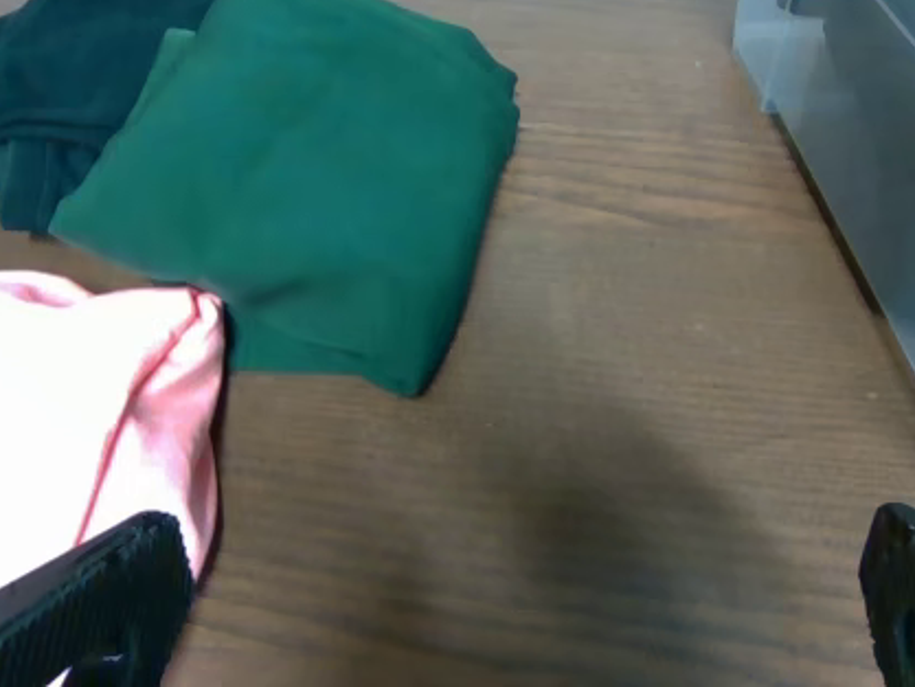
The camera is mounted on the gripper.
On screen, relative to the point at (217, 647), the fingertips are higher.
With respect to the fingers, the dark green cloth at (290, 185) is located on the left.
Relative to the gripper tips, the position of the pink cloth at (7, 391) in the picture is higher.
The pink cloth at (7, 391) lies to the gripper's left.
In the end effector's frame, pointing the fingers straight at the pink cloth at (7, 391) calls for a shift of 0.142 m to the left and 0.041 m down.
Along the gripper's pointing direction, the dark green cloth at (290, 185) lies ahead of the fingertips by 0.159 m.
